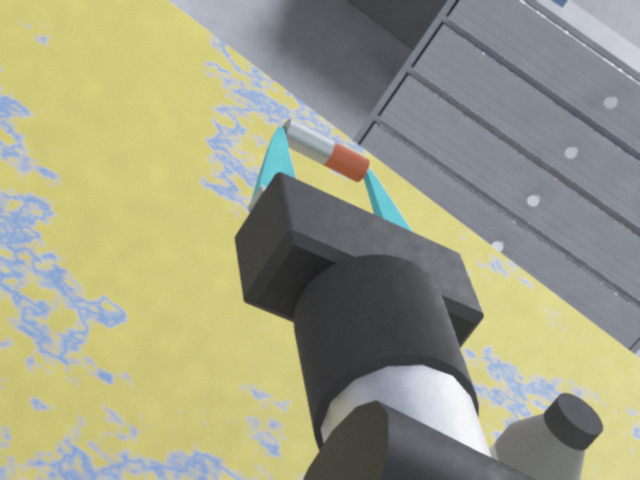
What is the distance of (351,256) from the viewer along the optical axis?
0.596 m

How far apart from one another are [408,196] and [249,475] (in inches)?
16.57

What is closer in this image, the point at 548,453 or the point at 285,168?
the point at 285,168

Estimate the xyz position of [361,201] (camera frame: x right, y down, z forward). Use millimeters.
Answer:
(32, -30, 1049)

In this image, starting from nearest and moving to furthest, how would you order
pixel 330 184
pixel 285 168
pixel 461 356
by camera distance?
pixel 461 356 → pixel 285 168 → pixel 330 184

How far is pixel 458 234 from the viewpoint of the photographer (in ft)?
3.599

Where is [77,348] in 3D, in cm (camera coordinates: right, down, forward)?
(-13.0, 5.8, 73.2)

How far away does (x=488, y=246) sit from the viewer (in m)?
1.110

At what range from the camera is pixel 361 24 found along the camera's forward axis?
13.275ft

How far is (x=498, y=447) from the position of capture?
747 mm

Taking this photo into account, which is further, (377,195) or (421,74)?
(421,74)

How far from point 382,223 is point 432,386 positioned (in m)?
0.137

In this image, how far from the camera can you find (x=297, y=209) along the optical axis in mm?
603

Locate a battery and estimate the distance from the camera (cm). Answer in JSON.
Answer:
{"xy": [325, 151], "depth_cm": 72.5}

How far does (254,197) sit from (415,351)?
5.62 inches

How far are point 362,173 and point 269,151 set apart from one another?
6.8cm

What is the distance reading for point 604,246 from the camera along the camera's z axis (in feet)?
9.248

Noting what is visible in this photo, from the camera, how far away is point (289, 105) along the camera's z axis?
111.3cm
